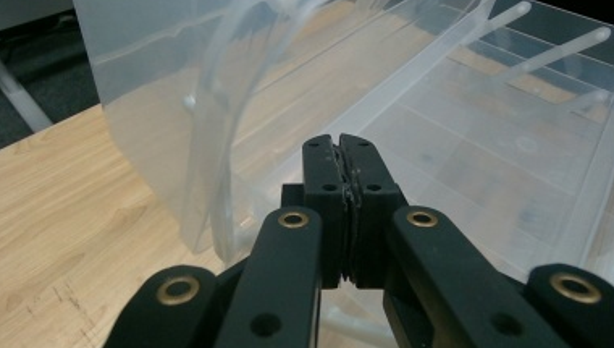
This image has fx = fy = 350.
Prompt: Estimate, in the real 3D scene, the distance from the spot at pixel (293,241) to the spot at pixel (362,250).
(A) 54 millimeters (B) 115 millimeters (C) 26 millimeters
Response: C

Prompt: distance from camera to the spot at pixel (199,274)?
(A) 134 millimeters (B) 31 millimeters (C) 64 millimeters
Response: C

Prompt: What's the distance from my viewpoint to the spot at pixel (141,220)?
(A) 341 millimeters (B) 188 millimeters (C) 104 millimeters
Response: A

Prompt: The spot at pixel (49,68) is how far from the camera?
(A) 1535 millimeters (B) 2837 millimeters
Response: A

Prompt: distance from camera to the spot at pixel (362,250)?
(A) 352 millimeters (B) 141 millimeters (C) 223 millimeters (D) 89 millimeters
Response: D

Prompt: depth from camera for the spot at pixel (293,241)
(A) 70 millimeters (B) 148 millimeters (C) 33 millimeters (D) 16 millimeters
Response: A

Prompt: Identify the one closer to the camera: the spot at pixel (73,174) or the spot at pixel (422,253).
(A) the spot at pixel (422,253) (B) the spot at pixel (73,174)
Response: A

